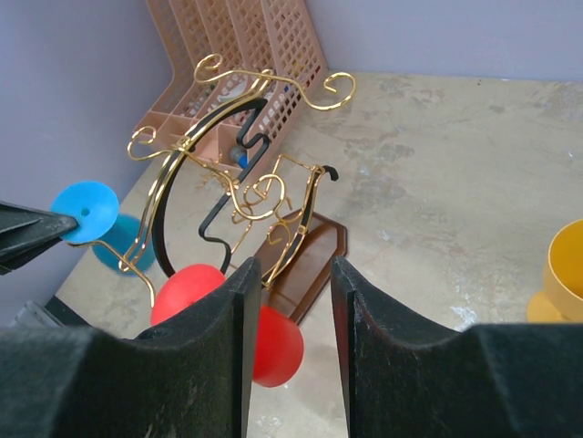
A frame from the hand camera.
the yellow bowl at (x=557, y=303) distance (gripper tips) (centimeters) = 29.1
